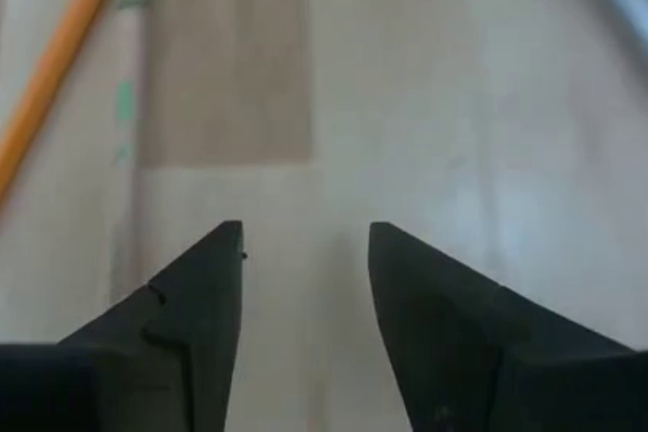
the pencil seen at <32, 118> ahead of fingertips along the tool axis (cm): 4
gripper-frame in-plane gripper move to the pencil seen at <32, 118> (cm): left by 7, then up by 2
